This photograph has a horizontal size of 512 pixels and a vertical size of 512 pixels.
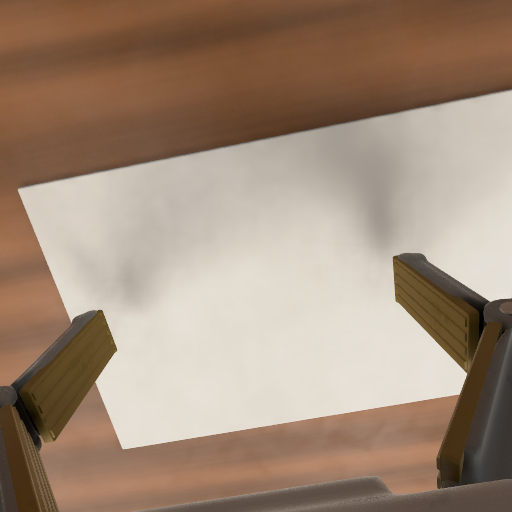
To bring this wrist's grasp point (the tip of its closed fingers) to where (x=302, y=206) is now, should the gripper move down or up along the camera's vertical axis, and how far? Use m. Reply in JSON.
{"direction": "up", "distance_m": 0.051}

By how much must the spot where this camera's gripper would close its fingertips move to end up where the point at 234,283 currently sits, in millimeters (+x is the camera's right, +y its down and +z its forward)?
(-9, -8, 24)

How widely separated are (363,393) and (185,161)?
180 millimetres

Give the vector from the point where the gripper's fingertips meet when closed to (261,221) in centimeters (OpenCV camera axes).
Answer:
(0.6, -4.3, 1.3)

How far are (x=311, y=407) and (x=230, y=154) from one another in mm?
167

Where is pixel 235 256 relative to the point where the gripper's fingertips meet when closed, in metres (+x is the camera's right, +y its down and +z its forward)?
(-0.008, -0.024, 0.019)

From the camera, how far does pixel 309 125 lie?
17.2 centimetres

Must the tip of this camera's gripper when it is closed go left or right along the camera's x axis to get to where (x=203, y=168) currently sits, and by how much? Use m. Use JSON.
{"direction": "left", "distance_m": 0.024}

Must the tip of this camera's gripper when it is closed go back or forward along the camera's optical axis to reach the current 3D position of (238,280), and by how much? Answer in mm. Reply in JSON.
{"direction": "forward", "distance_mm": 23}

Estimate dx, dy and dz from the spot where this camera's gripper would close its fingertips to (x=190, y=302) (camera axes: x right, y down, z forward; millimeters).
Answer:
(-35, 3, 27)

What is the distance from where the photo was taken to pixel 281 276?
194mm

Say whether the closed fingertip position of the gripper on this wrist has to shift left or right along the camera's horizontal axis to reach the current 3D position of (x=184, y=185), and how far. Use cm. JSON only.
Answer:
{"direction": "left", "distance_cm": 3.4}

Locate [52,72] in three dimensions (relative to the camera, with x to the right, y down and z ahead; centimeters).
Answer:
(-9.7, -8.8, 16.3)

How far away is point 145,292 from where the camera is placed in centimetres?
19.5

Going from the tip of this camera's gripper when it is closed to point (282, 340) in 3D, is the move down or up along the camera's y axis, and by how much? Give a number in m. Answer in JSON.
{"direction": "down", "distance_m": 0.027}

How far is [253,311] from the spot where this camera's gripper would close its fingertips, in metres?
0.031

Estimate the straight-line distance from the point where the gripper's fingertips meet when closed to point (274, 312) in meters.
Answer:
0.035

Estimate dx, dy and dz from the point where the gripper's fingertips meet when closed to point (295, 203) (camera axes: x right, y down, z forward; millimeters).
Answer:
(25, -52, 10)

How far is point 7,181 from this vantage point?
0.583 ft

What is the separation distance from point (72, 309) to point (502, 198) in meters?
0.248
